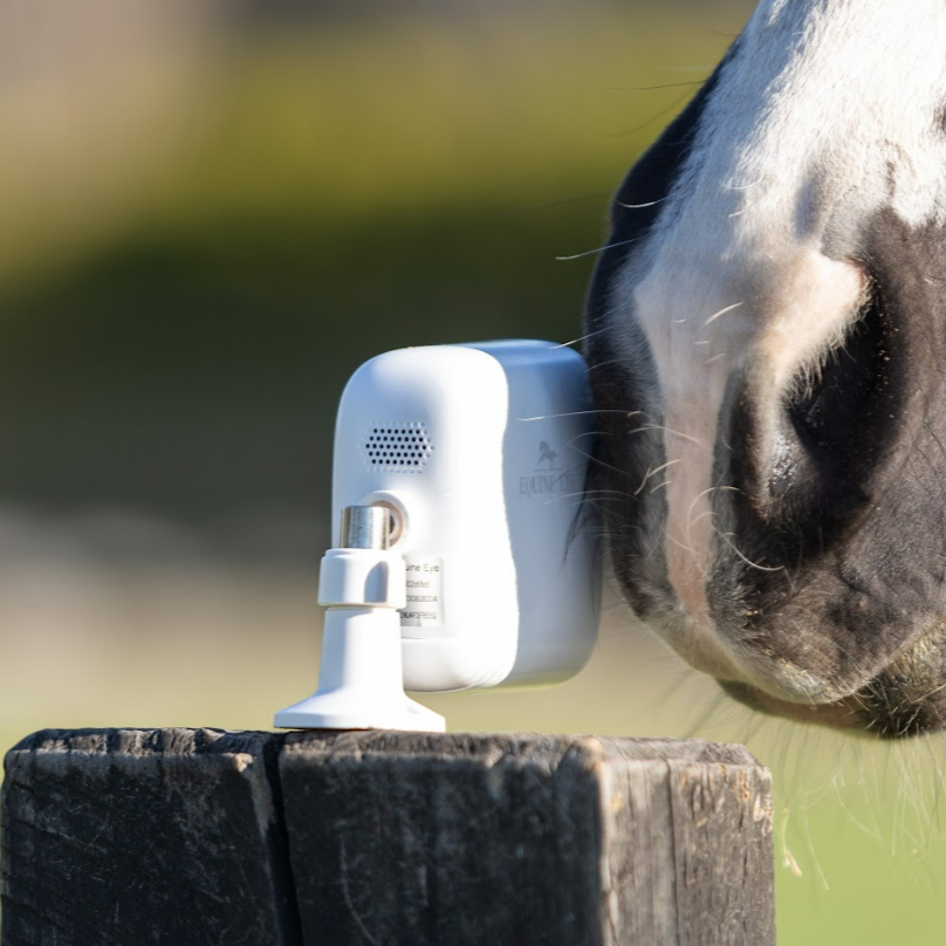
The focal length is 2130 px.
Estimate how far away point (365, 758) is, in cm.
52.6
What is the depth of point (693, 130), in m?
0.668
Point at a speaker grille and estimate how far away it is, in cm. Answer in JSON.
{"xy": [398, 446], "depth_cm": 61.7}
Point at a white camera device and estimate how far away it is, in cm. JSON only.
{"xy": [454, 530], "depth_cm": 60.9}
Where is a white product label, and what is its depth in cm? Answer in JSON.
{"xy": [424, 593], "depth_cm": 60.7}
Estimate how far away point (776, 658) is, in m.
0.630
